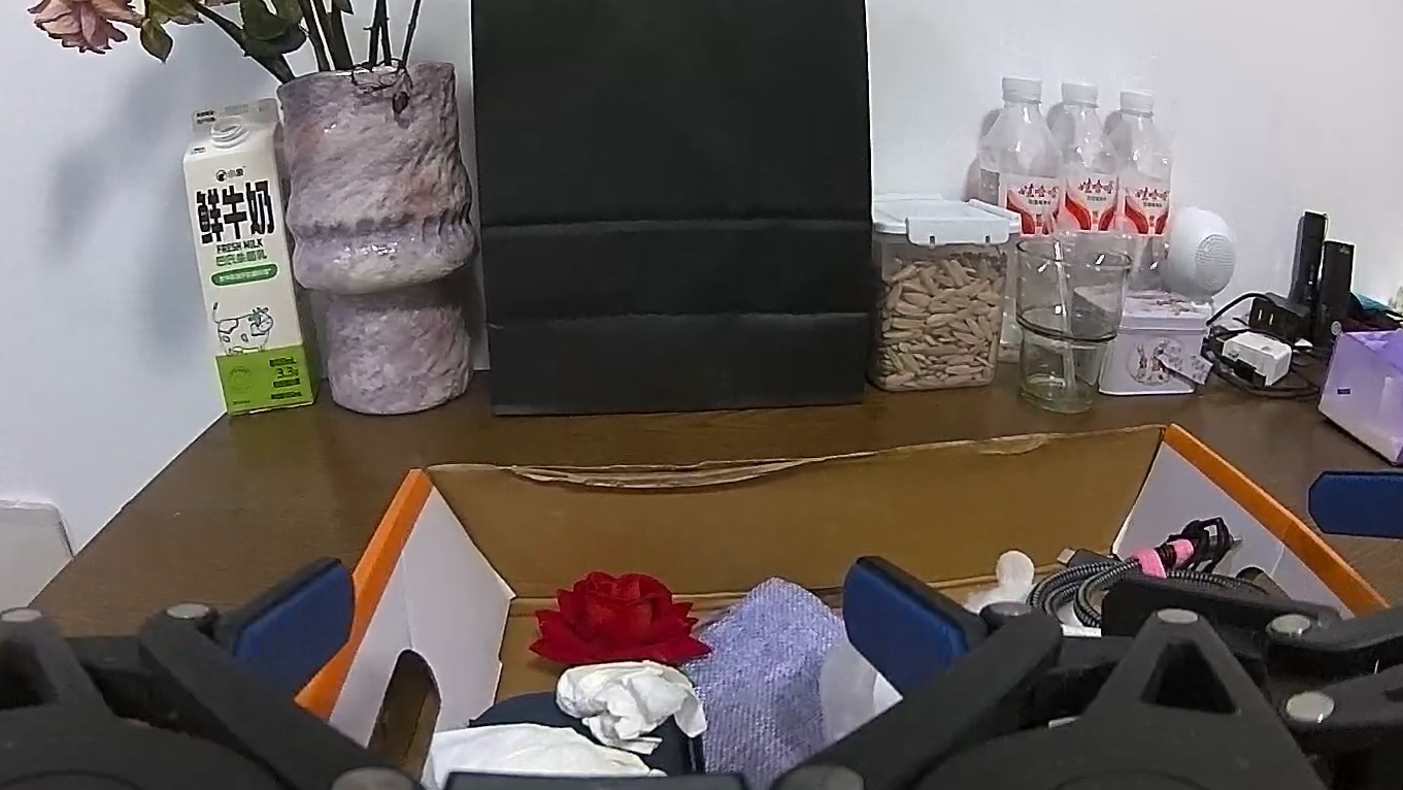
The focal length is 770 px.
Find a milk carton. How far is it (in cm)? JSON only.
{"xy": [246, 262], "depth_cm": 52.5}
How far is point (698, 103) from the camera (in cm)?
46.6
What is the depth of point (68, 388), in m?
0.683
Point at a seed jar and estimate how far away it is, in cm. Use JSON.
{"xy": [942, 298], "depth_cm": 49.9}
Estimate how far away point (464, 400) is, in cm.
56.3
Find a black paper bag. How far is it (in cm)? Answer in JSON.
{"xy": [674, 169], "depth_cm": 48.1}
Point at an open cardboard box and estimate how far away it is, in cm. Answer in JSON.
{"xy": [813, 509], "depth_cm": 29.9}
